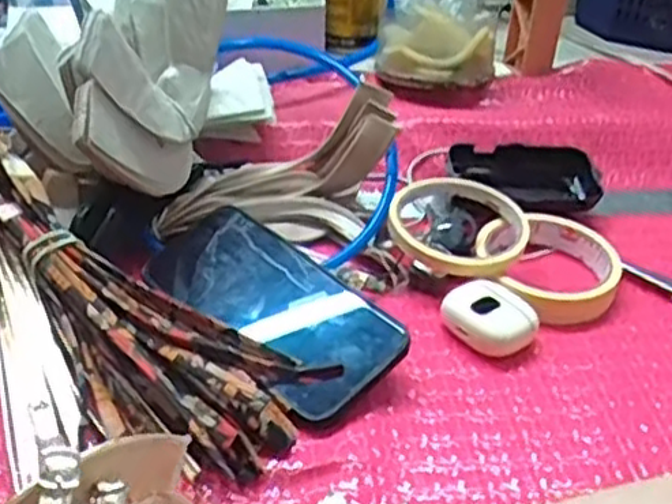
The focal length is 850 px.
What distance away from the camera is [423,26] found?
73.7 centimetres

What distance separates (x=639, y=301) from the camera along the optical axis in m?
0.545

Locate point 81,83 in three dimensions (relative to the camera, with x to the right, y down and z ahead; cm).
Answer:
(-14.9, -9.8, 49.7)

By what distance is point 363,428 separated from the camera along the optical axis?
0.433 meters

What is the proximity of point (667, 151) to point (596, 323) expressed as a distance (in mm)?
223

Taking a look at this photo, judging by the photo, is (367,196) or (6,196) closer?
(6,196)

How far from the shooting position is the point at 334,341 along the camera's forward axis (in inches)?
18.19

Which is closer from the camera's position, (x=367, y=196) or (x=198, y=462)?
(x=198, y=462)

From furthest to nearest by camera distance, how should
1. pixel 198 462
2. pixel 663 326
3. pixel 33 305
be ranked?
1. pixel 663 326
2. pixel 33 305
3. pixel 198 462

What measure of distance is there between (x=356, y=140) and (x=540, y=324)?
172 millimetres

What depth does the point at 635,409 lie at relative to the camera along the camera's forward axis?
46.6cm

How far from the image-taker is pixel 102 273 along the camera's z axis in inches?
17.81

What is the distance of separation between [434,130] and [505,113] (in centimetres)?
6.5

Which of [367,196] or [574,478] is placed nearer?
[574,478]

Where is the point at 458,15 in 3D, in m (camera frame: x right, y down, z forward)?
(0.108, -0.209, 0.770)

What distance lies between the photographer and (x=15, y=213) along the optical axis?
18.17 inches

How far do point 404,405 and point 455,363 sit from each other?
0.048m

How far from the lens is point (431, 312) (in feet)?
1.722

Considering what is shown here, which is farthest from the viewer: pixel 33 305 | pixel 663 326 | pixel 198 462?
pixel 663 326

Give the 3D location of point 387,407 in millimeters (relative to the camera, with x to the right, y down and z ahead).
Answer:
(28, 84, 454)

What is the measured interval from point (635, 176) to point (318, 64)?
258mm

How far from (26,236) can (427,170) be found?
31.0 cm

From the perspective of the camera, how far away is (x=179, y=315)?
44.6 cm
